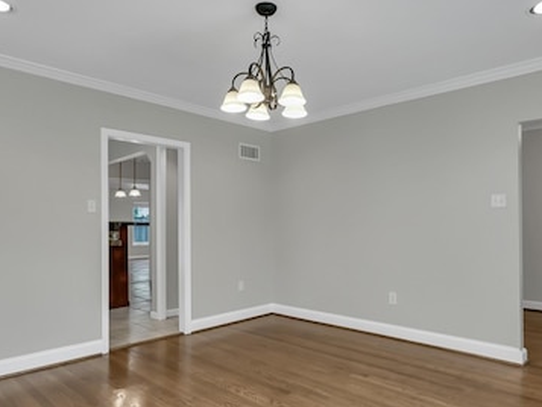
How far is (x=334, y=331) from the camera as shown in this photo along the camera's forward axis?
4719mm

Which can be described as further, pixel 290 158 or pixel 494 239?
pixel 290 158

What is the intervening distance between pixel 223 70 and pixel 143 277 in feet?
25.9

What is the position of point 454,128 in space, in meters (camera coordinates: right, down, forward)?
(1.85, -0.75, 4.04)

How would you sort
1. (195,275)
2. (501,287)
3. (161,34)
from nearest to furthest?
(161,34) → (501,287) → (195,275)

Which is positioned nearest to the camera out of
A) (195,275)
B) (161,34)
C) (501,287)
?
(161,34)

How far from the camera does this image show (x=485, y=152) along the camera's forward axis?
151 inches

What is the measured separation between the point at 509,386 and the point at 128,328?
13.4 feet

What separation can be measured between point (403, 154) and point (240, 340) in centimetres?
274

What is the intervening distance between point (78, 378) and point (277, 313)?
2.83 metres

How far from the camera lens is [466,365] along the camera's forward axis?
140 inches

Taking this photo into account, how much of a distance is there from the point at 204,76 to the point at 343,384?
3035mm

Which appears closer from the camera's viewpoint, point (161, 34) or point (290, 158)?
point (161, 34)

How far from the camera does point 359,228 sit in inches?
187

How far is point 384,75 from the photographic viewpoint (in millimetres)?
3888

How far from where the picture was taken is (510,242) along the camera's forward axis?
11.9 feet

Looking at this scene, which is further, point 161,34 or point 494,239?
point 494,239

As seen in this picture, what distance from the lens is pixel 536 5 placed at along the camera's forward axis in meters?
2.64

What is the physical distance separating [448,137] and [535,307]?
11.3 feet

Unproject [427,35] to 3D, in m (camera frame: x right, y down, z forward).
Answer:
(1.18, -1.26, 3.07)

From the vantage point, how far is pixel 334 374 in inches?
134

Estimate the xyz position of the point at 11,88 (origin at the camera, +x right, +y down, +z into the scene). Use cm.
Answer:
(-224, -98, 354)

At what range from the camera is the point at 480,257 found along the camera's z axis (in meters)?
3.81
